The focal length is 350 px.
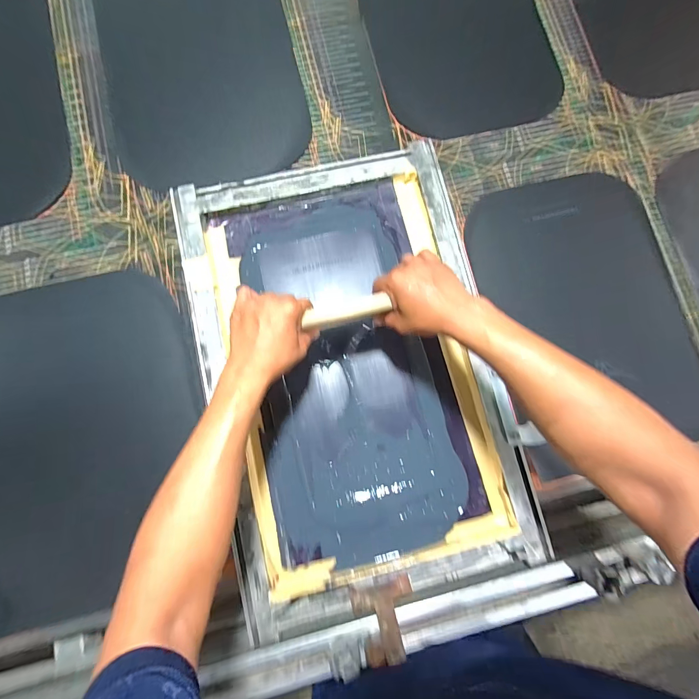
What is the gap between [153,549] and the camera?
277 mm

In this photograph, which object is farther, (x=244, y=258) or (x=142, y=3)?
(x=142, y=3)

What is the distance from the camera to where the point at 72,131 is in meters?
0.578

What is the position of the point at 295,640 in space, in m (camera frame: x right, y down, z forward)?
(-0.072, 0.386, 0.464)

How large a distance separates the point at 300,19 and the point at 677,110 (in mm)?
692

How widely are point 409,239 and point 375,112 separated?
0.779 ft

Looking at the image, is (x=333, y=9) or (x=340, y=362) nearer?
(x=340, y=362)

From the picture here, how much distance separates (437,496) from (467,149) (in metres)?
0.570

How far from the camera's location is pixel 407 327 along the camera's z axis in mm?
410

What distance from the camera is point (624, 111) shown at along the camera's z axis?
0.624 meters

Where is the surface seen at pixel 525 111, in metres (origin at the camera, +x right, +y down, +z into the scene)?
(0.316, -0.427, 0.629)

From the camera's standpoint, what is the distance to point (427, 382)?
0.543 metres

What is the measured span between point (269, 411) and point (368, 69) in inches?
24.32

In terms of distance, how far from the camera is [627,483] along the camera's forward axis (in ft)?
0.880

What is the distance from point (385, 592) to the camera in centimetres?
46.8

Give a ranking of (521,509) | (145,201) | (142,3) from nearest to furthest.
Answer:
(521,509), (145,201), (142,3)

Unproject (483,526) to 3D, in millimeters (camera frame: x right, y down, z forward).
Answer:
(192, 255, 504)

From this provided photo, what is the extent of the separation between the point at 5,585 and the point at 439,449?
0.624m

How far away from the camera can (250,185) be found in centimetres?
54.9

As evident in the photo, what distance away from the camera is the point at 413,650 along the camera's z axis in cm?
45.7

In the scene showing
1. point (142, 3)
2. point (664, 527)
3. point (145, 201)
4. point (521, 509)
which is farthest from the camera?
point (142, 3)

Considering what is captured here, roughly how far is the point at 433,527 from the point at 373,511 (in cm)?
9.1

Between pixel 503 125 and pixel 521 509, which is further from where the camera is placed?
pixel 503 125
